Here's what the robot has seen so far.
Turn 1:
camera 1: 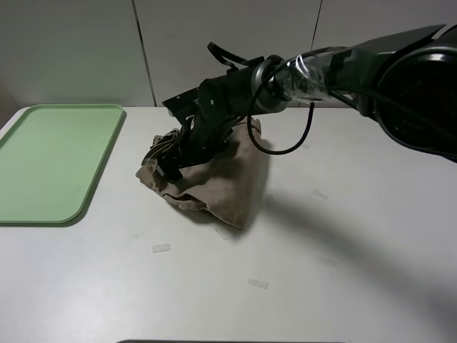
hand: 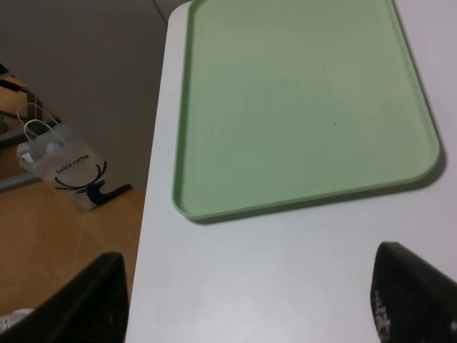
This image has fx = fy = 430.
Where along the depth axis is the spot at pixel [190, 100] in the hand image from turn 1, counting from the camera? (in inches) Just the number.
21.3
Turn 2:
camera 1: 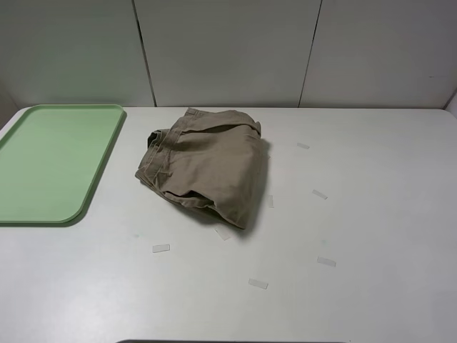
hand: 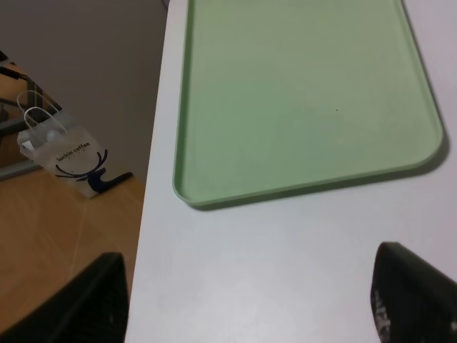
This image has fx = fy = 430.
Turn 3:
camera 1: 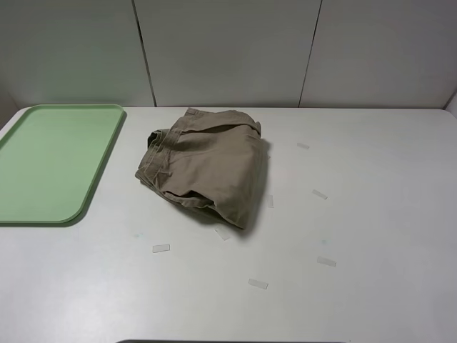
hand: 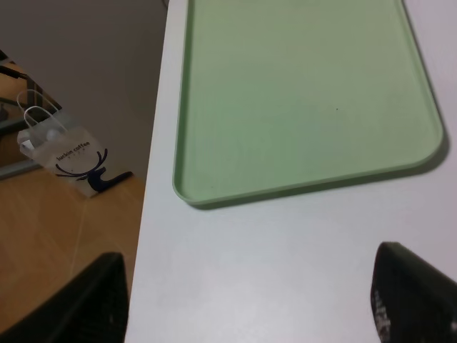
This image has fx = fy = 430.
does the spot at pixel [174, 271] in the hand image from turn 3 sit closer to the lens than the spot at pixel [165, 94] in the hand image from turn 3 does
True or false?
True
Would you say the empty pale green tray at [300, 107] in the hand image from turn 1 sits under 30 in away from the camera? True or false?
True
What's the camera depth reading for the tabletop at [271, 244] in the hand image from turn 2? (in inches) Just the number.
15.6
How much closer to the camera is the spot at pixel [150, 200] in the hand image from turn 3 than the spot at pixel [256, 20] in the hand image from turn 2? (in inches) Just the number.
3.5
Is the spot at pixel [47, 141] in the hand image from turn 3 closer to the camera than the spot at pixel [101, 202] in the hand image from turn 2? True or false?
True
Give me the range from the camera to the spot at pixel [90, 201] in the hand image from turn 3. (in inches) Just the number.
64.3
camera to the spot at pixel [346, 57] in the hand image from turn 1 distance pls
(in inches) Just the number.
19.3
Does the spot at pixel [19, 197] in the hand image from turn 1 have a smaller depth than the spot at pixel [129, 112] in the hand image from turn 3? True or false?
False
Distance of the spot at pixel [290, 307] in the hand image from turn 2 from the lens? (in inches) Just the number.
14.2
